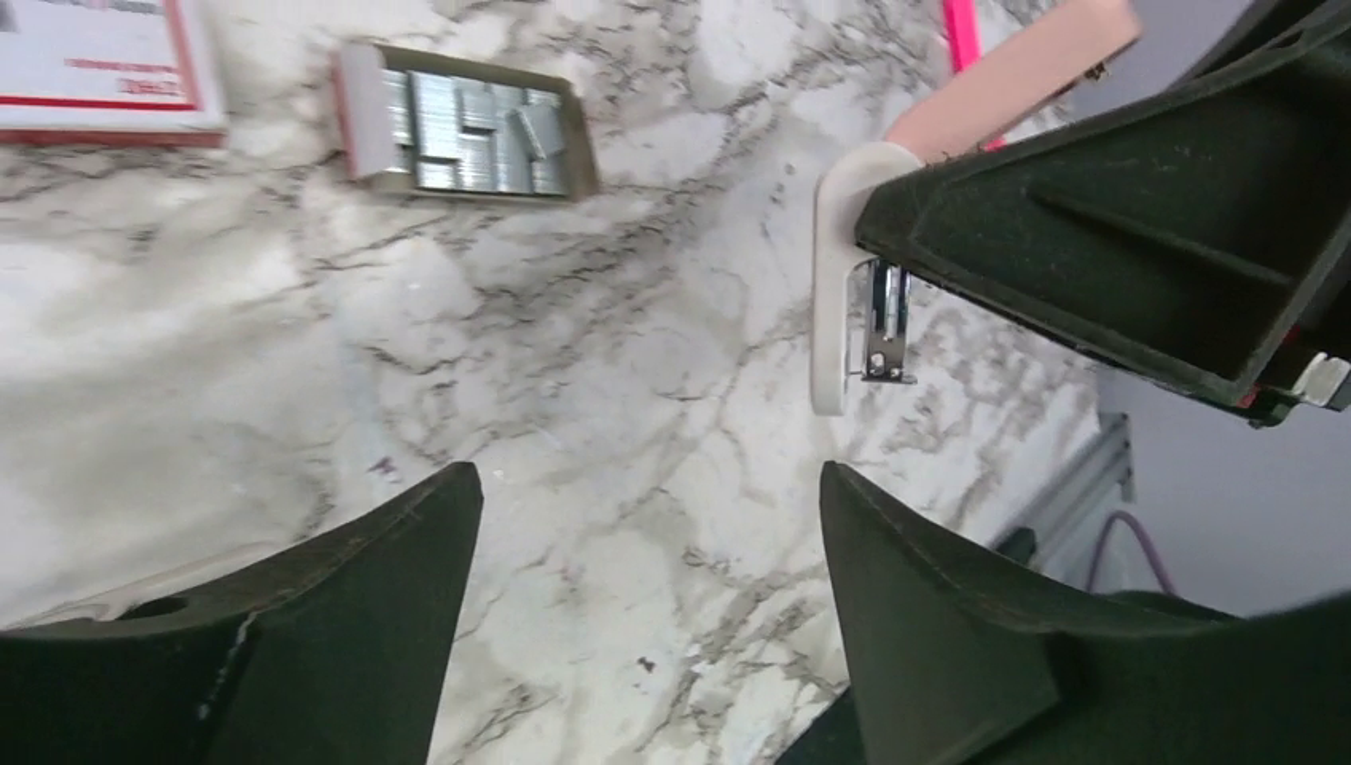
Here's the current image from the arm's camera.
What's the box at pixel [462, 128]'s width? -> About 4.1 cm.
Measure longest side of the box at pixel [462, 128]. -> About 7.8 cm.
